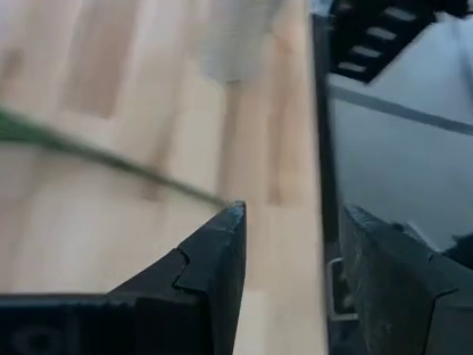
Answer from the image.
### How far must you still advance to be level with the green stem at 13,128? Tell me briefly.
Still 0.151 m.

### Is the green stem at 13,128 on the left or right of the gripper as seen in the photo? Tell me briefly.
The green stem at 13,128? left.

